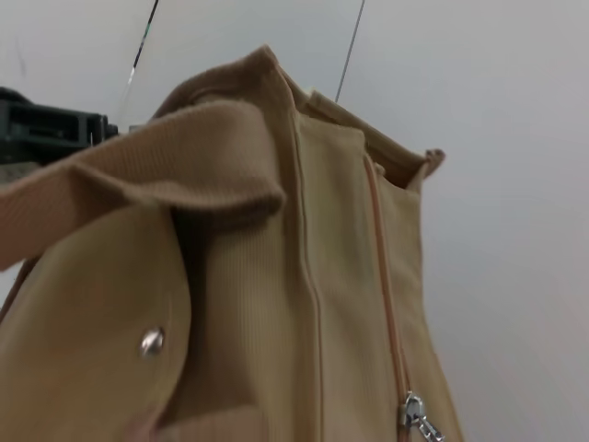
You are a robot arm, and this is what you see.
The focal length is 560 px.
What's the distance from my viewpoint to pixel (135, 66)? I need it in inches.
~32.7 in.
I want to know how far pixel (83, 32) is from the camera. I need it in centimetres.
~76.6 cm.
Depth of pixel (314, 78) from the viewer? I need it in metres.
~0.691 m.
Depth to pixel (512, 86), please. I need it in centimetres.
~57.2 cm.
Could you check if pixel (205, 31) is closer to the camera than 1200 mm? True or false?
True.
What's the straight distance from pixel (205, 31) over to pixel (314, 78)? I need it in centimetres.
~20.0 cm.
